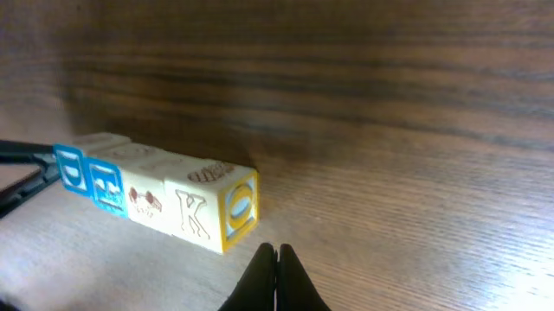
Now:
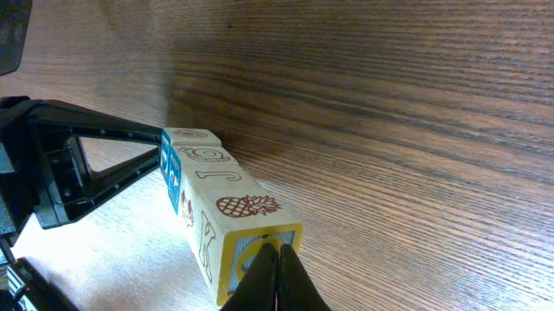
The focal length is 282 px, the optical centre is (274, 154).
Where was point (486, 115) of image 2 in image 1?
[305, 61]
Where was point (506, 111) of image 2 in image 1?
[319, 55]
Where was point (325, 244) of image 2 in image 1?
hidden
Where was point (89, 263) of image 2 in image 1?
[35, 276]
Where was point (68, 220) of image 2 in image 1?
out of view
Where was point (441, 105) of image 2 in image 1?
[268, 59]
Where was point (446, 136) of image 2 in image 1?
[279, 90]
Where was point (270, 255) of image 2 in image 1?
on the gripper
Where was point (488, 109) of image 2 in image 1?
[305, 55]
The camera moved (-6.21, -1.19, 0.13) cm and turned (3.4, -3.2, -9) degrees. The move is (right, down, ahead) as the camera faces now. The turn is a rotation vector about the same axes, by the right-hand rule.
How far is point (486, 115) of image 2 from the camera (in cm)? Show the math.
In image 1: (305, 61)
Lens distortion: small
With the camera's turn undone = (305, 61) rotated by (-3.4, 3.2, 9) degrees = (333, 86)
Shift in x = 333 - 486 = -153 px
Pixels from centre = 333 - 274 = 59 px
Depth = (focal length · move right - pixels from centre · move ahead) / shift = (282 · (-6.21) - 59 · 0.13) / (-153) = (-1751.22 - 7.67) / (-153) = -1758.89 / (-153) = 11.5 cm
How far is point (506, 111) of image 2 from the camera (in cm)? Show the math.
In image 1: (319, 55)
Lens distortion: small
With the camera's turn undone = (319, 55) rotated by (-3.4, 3.2, 9) degrees = (348, 82)
Shift in x = 348 - 506 = -158 px
Pixels from centre = 348 - 274 = 74 px
Depth = (focal length · move right - pixels from centre · move ahead) / shift = (282 · (-6.21) - 74 · 0.13) / (-158) = (-1751.22 - 9.62) / (-158) = -1760.84 / (-158) = 11.1 cm
